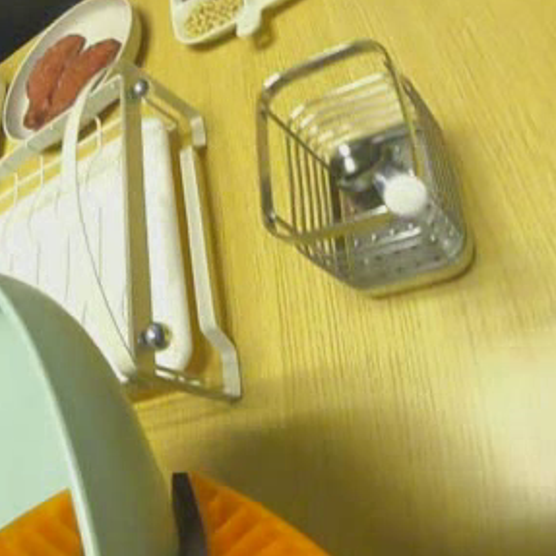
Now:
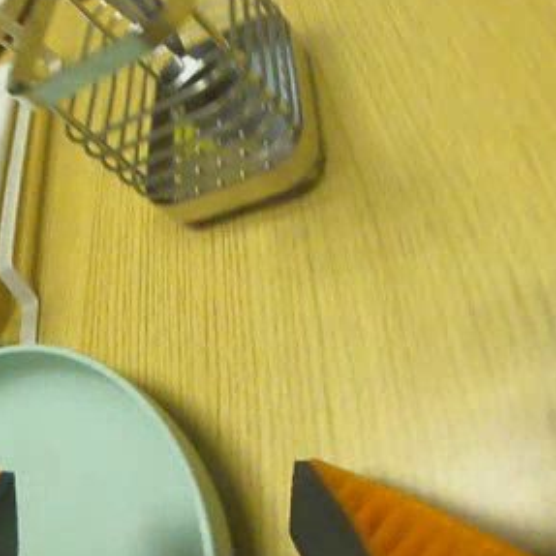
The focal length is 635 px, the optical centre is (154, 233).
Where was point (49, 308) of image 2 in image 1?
[248, 356]
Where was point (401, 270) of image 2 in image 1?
[540, 341]
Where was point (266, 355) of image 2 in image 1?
[445, 402]
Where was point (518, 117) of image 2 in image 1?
out of view
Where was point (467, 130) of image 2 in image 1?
out of view
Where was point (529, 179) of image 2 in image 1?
out of view
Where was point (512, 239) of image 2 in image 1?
out of view
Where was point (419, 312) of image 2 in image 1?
[553, 374]
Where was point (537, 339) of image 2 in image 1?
out of view
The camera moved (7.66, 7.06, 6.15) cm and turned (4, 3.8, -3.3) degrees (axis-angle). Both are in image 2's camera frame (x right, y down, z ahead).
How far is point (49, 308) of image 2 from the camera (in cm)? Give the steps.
In image 1: (248, 356)
Lens distortion: too large to triangulate
Estimated depth ≈ 30.7 cm
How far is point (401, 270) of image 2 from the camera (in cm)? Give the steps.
In image 1: (540, 341)
Lens distortion: too large to triangulate
Estimated depth ≈ 19.4 cm
